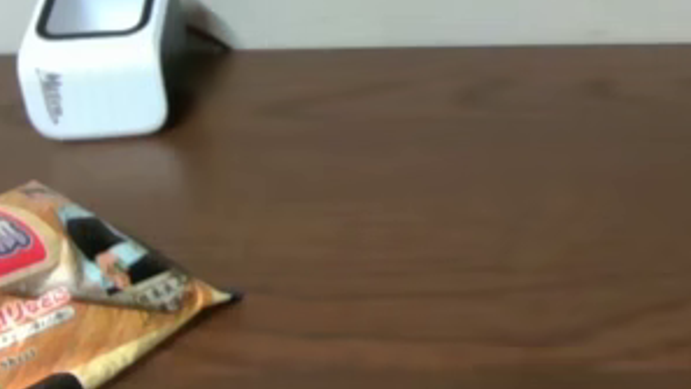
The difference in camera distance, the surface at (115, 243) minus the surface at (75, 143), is -16.1 cm.
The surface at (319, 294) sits 36.7 cm from the camera.
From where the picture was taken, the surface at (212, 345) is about 34.8 cm away.
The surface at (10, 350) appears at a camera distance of 31.3 cm.
